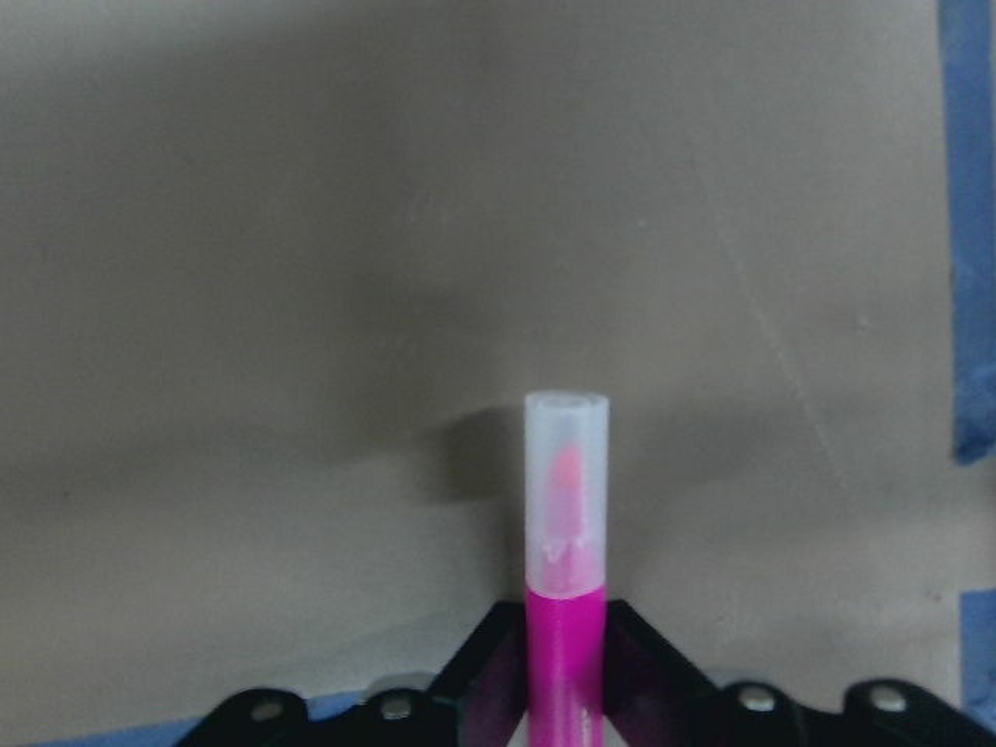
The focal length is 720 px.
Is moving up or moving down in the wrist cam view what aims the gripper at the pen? Up.
